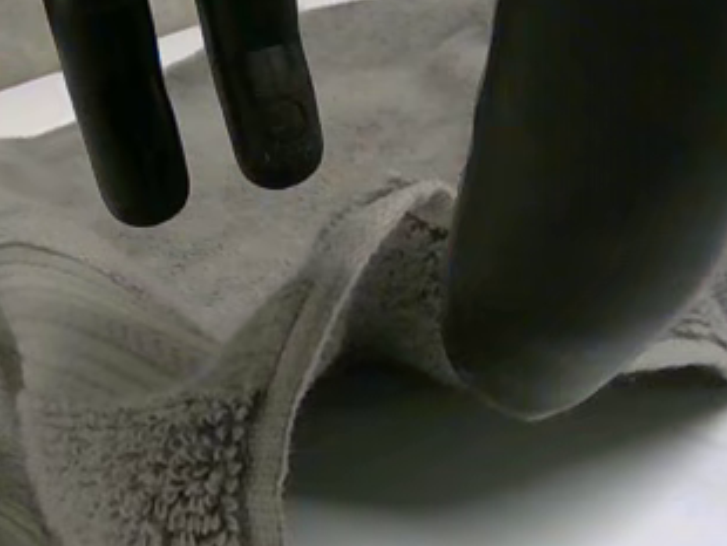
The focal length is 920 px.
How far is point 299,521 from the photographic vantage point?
20.3 centimetres

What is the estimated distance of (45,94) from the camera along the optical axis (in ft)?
2.146

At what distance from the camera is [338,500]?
0.208m

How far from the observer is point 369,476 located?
214mm

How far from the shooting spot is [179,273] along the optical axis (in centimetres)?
33.5

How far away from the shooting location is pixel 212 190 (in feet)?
1.334

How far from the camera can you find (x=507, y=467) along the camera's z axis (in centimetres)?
21.4

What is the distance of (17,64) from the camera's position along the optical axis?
699 millimetres
